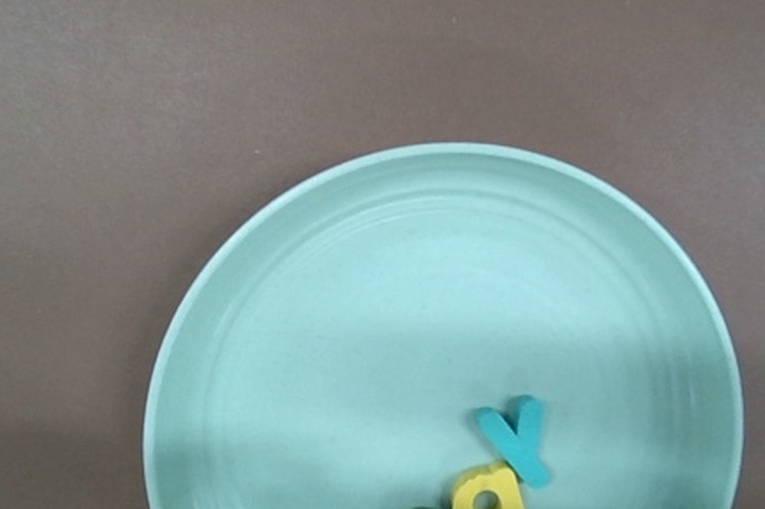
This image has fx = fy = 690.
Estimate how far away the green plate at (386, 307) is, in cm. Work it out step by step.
Physical size ~ 19.8 cm
Edges: (144, 428), (742, 428)
Apparent size = 742 - 144 = 598 px
Distance = focal length * physical size / apparent size = 690 * 19.8 / 598 = 22.8 cm
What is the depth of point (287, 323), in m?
0.234
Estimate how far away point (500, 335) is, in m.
0.245
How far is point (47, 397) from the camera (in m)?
0.240
